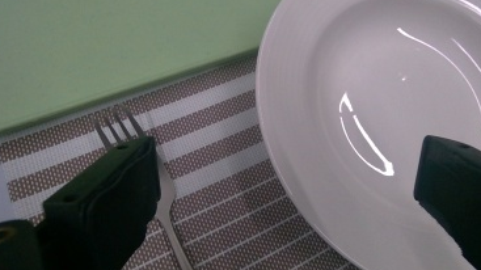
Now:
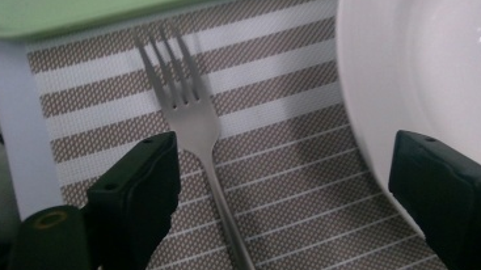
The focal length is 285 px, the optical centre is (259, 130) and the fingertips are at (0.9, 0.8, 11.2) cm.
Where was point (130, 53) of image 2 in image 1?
[91, 134]
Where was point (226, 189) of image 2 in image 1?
[184, 243]
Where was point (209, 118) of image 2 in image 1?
[164, 182]
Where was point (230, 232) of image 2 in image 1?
out of view
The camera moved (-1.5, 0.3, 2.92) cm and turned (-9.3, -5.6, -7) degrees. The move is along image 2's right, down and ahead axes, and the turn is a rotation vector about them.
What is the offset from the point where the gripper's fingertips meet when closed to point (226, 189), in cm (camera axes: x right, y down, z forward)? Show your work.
In image 1: (184, 243)
Lens distortion: small
Without the rotation = (184, 243) rotated by (9.3, 5.6, 7) degrees = (206, 183)
Shift in x = 206 - 226 = -20 px
Pixels from centre = 206 - 259 = -53 px
Depth = (focal length × move right - pixels from centre × move ahead) / shift = (285 × (-1.5) - (-53) × 2.92) / (-20) = (-427.5 - (-154.76)) / (-20) = -272.74 / (-20) = 13.6 cm
Right of the camera = (x - centre x) × depth / focal length = (226 - 259) × 13.6 / 285 = -1.6 cm
Down from the camera = (y - centre y) × depth / focal length = (189 - 130) × 13.6 / 285 = 2.8 cm
Offset = (right, down, depth) - fingertips = (-1.6, 2.8, 13.6) - (0.9, 0.8, 11.2) = (-2.5, 2.0, 2.4) cm
Between the fingers? no
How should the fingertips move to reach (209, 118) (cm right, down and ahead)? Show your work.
In image 1: (164, 182)
Lens distortion: small
Without the rotation = (164, 182) rotated by (9.3, 5.6, 7) degrees = (192, 125)
Shift in x = 192 - 209 = -17 px
Pixels from centre = 192 - 259 = -67 px
Depth = (focal length × move right - pixels from centre × move ahead) / shift = (285 × (-1.5) - (-67) × 2.92) / (-17) = (-427.5 - (-195.64)) / (-17) = -231.86 / (-17) = 13.6 cm
Right of the camera = (x - centre x) × depth / focal length = (209 - 259) × 13.6 / 285 = -2.4 cm
Down from the camera = (y - centre y) × depth / focal length = (118 - 130) × 13.6 / 285 = -0.6 cm
Offset = (right, down, depth) - fingertips = (-2.4, -0.6, 13.6) - (0.9, 0.8, 11.2) = (-3.3, -1.4, 2.4) cm
Between the fingers? no
